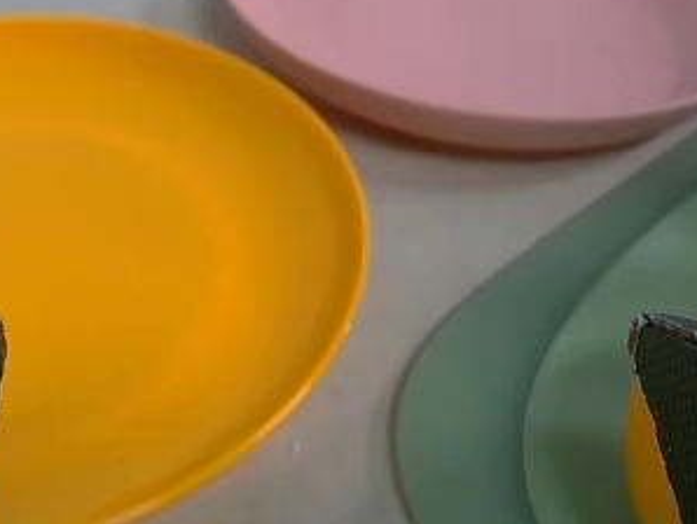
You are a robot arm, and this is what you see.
In camera coordinates, the point at x=52, y=295 has a depth of 9 inches.
The camera is separated from the point at x=564, y=8 by 14 inches.
The point at x=422, y=204 has a depth from the camera of 11 inches.
Given the point at x=45, y=33 and the point at x=232, y=279, the farther one from the lens is the point at x=45, y=33.
The distance between the lens and the point at x=536, y=230 is 10 inches.
By my estimate, the point at x=536, y=202 is 11 inches from the camera.
